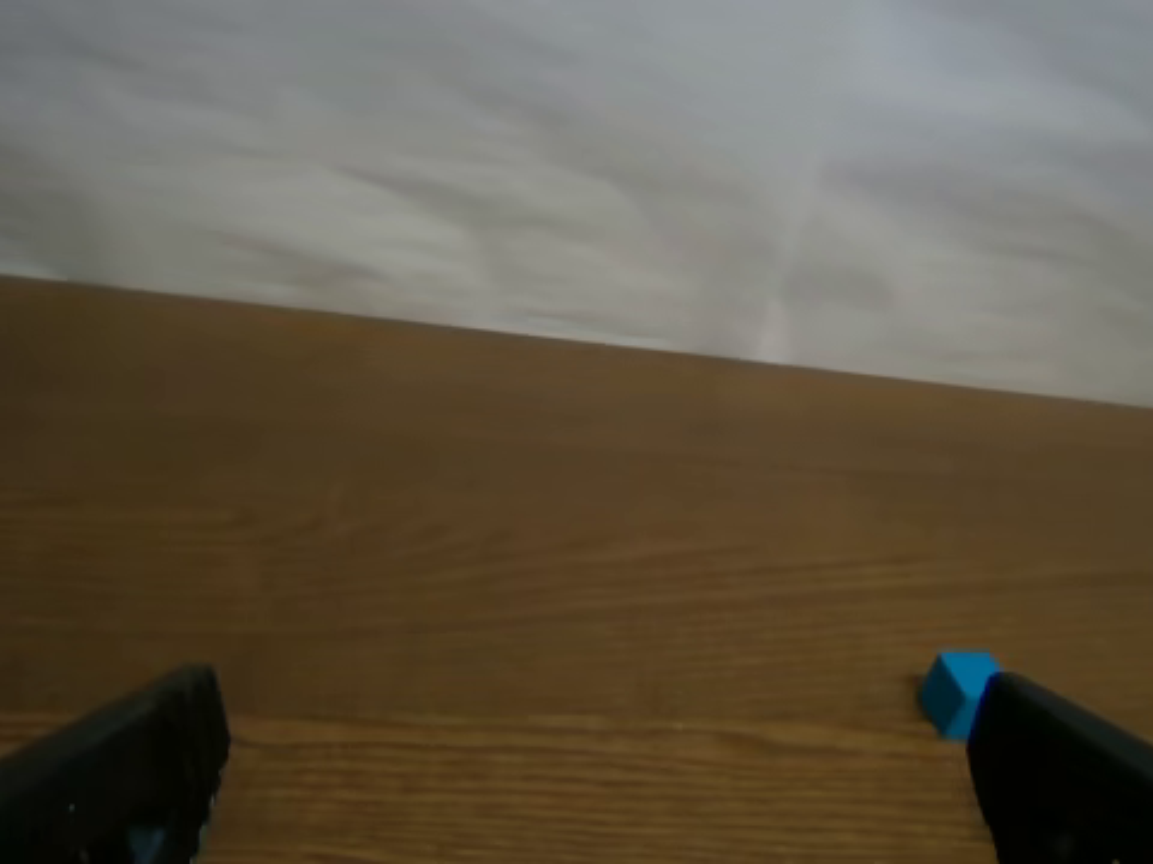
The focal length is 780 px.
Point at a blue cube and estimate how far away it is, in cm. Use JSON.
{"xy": [959, 673], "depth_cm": 34.5}
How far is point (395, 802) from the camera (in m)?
0.272
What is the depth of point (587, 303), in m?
0.639
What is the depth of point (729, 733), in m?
0.324
